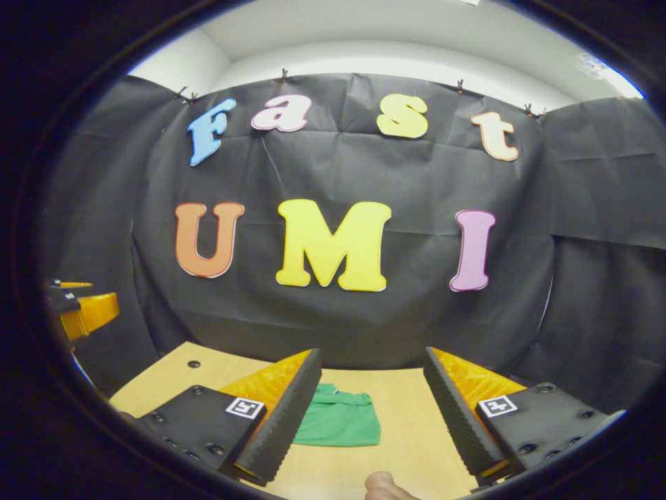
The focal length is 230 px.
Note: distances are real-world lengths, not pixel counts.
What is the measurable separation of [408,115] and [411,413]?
1134 millimetres

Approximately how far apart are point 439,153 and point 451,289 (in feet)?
1.81

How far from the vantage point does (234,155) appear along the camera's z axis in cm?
68.5

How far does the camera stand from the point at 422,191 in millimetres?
668

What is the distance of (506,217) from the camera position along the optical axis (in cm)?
63.1

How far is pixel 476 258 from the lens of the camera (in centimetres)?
64.8

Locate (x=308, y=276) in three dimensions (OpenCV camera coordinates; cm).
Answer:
(-7.9, 9.4, 69.7)

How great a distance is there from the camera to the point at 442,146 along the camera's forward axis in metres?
0.66

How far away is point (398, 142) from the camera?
0.67m

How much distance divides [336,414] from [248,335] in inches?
16.86

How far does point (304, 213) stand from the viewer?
69.1 centimetres

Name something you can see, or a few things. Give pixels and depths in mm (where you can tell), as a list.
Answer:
- shirt [340, 425]: 404 mm
- worktop [411, 430]

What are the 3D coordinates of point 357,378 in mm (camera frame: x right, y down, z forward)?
(67, 499, 652)

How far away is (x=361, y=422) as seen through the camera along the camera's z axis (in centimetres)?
41.7

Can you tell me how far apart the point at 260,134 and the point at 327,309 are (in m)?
0.74
